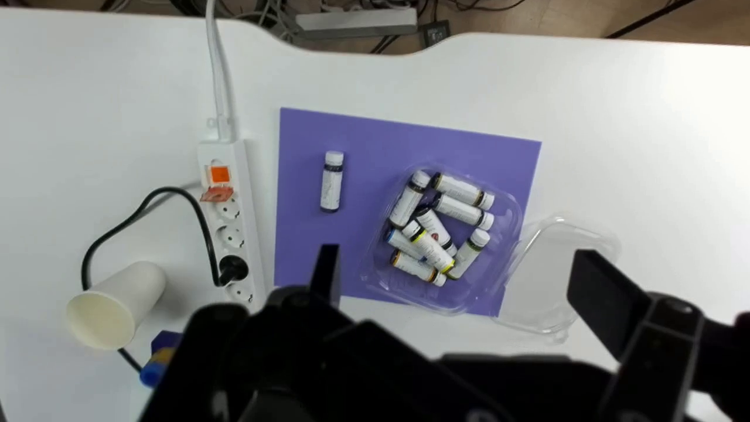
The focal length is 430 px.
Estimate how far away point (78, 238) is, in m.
0.619
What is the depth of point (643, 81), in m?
0.501
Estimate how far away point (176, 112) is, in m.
0.544
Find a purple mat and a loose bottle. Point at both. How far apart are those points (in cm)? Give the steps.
Purple mat: pixel (304, 234), depth ≈ 59.2 cm
Loose bottle: pixel (331, 181), depth ≈ 53.9 cm
Offset across the image ≈ 8.1 cm
Depth offset = 59.2 - 53.9 = 5.3 cm
Distance = √(offset across the image² + depth offset²) = √(8.1² + 5.3²) = 9.7 cm
